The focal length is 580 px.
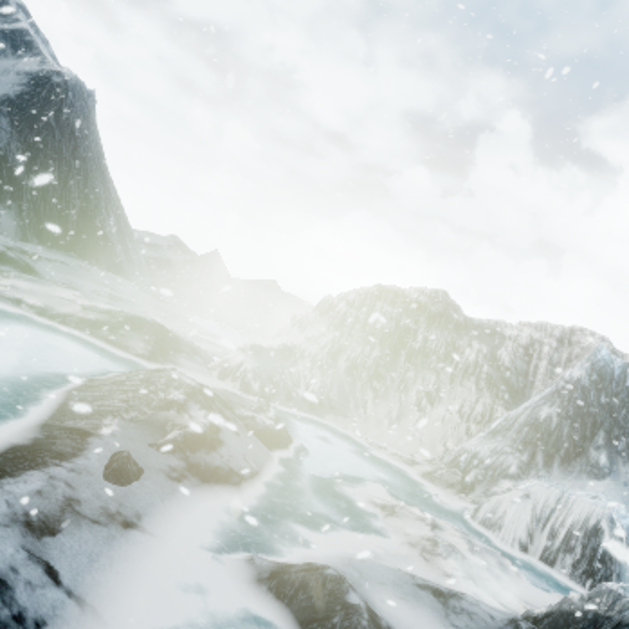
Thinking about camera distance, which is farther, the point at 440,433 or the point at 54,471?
the point at 440,433

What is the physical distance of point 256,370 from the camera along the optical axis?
16868 millimetres

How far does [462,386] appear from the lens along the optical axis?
1952cm

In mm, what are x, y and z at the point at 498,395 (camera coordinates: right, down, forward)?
(6089, 2639, 19355)

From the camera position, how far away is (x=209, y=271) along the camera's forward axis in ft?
152

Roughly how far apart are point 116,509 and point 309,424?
9.95m

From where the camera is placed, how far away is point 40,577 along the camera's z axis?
192 inches

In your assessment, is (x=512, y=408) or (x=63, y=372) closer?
(x=63, y=372)

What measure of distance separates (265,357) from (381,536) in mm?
9017

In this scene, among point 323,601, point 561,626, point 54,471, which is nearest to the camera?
point 323,601

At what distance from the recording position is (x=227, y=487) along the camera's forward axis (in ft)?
28.8

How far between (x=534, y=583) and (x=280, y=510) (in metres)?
5.34

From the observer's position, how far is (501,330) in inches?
894

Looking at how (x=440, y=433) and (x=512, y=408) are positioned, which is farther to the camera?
(x=512, y=408)

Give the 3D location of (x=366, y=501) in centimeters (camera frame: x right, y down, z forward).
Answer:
(96, 343, 1090)

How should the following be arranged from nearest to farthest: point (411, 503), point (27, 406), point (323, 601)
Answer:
point (323, 601), point (27, 406), point (411, 503)

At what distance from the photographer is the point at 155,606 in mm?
5559

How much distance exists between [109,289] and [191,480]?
64.3 feet

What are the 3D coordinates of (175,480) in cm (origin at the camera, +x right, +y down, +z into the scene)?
(-191, 225, 807)

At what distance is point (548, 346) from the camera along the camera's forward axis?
22.0 m

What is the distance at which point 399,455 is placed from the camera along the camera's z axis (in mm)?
15681

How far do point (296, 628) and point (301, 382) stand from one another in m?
11.9

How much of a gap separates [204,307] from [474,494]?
2356cm
